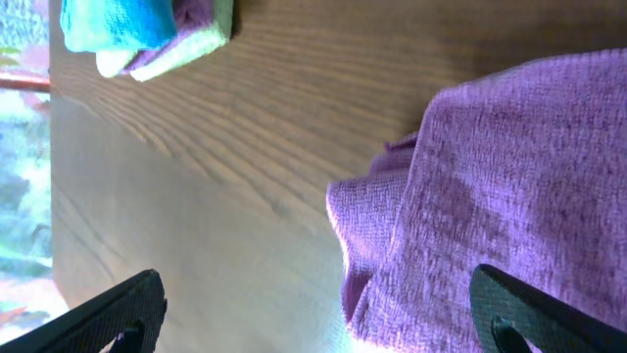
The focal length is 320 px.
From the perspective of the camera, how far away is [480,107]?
0.120m

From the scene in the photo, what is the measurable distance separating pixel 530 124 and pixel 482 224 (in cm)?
4.0

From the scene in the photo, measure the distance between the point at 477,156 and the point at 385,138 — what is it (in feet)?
0.222

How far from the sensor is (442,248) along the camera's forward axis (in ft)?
0.390

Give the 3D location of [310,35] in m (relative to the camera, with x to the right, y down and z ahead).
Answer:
(0.000, -0.093, 0.212)

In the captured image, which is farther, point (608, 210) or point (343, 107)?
point (343, 107)

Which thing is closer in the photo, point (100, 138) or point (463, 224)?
point (463, 224)

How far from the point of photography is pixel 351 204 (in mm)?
139

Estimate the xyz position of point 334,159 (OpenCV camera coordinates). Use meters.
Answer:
(0.016, -0.010, 0.206)

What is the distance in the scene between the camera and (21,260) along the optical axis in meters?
0.911

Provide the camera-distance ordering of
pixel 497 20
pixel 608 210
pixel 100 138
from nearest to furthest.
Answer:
pixel 608 210, pixel 497 20, pixel 100 138

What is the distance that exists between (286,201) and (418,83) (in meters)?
0.123

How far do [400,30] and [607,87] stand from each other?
9.9 cm

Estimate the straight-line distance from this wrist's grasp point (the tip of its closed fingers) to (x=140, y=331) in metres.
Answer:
0.048

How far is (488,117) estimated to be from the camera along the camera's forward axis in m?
0.119

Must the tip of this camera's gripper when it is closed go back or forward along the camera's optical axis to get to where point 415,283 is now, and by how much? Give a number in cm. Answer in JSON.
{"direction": "forward", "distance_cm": 2.5}

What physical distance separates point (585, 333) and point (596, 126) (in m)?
0.078

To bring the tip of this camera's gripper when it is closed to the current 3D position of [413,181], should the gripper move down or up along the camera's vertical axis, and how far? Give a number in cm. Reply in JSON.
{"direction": "up", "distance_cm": 3.2}

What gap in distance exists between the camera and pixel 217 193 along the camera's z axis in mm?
293

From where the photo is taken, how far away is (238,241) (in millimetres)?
278

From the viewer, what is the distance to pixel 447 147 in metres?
0.124

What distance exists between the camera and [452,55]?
0.157 meters

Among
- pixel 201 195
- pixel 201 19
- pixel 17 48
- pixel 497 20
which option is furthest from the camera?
pixel 17 48

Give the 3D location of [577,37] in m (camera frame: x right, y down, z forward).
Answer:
(0.108, -0.055, 0.127)

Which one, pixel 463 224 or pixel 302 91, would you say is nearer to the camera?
pixel 463 224

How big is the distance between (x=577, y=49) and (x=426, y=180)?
8.2 centimetres

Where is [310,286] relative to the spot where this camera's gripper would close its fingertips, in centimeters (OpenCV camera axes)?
(0.0, 4.5, 13.3)
